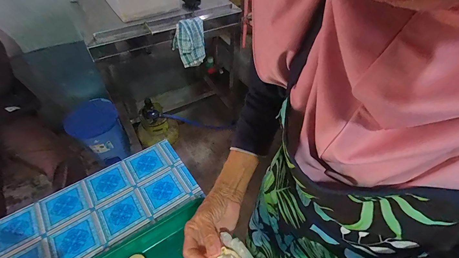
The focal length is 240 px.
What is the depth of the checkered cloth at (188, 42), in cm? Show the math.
Edges: (186, 19), (190, 67)
Real span ~ 21.7 cm
Span in pixels = sqrt((190 - 186)**2 + (67 - 19)**2) = 48 px
Depth = focal length * real span / span in pixels = 240 * 21.7 / 48 = 108.5 cm
